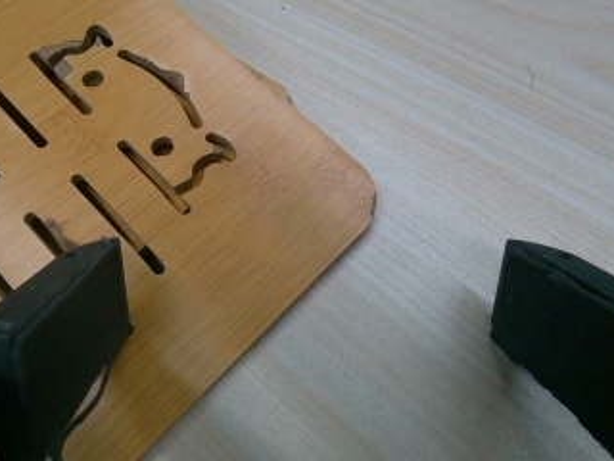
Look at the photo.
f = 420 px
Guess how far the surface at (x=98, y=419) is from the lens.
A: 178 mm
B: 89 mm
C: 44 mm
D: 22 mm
B: 89 mm
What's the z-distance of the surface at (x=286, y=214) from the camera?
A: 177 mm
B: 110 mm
B: 110 mm
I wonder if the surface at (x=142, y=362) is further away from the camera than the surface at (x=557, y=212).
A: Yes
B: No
B: No
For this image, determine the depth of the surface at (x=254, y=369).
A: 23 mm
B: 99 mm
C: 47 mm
B: 99 mm
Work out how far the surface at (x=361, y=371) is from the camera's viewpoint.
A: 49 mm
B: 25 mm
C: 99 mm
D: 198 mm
C: 99 mm
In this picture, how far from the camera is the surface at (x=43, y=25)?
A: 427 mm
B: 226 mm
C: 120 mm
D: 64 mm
C: 120 mm
